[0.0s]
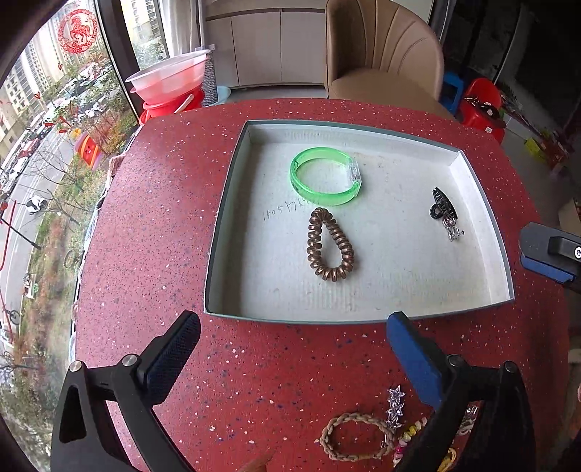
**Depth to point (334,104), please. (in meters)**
~0.310 m

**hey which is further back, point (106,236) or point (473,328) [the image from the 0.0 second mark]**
point (106,236)

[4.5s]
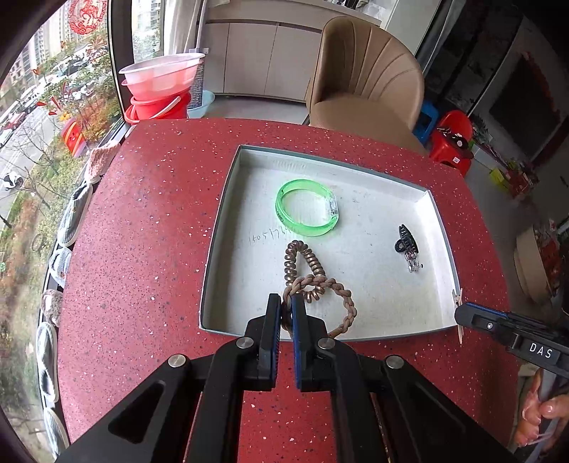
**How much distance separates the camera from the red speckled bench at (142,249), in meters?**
~0.200 m

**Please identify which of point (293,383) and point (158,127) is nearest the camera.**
point (293,383)

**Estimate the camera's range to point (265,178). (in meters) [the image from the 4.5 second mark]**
~0.271 m

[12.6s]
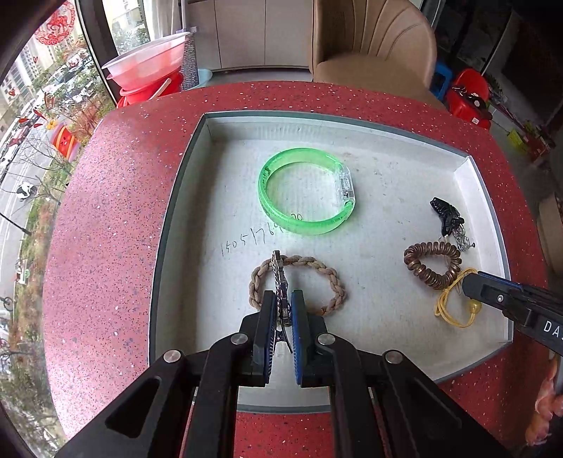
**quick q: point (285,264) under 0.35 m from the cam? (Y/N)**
Y

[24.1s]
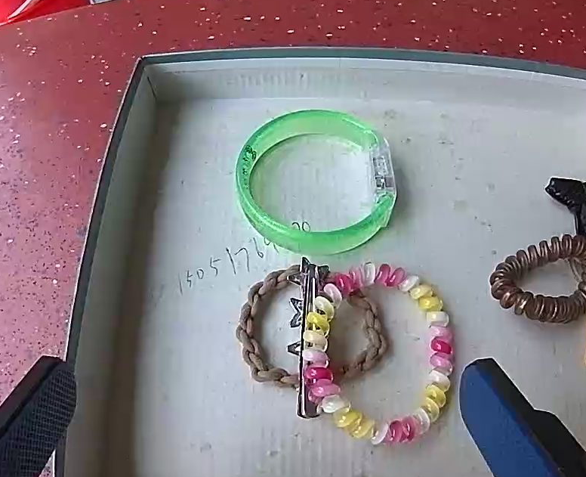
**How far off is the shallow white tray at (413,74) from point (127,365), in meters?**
~0.202 m

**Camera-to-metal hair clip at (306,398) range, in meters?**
~0.165 m

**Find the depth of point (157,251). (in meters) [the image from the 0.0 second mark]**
~0.196 m

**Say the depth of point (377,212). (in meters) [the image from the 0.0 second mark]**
~0.213 m

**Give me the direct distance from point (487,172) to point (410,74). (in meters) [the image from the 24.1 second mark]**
~0.066 m

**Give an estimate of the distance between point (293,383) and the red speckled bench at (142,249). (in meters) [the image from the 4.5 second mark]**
~0.204 m

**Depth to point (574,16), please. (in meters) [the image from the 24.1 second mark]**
~0.307 m

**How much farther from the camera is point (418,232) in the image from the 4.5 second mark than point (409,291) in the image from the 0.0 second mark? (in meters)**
0.107 m

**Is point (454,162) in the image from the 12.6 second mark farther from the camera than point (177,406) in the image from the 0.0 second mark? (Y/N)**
Y

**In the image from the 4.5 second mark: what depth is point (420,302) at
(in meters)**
~0.232 m

